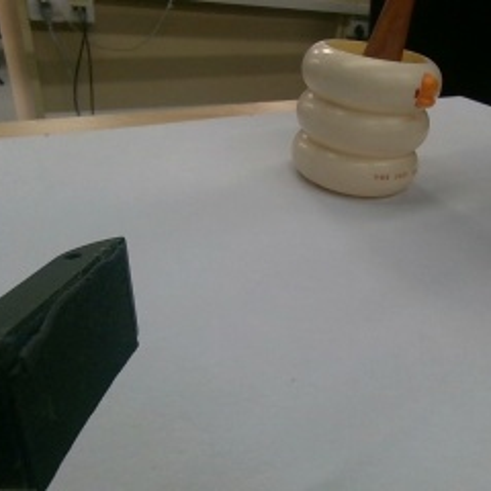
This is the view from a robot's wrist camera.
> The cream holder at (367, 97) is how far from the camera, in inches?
11.7 inches.
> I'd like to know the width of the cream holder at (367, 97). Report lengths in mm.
99 millimetres.
